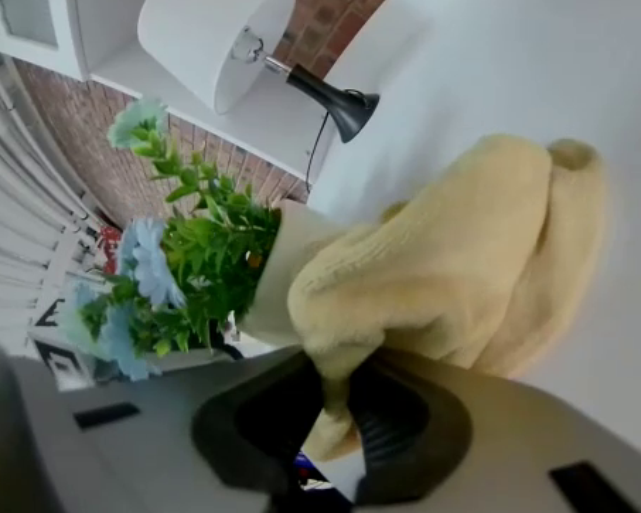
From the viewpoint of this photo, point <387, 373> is 0.07 m away.
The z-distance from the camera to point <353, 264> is 0.09 m.
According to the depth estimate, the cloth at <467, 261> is 0.09 m from the camera.
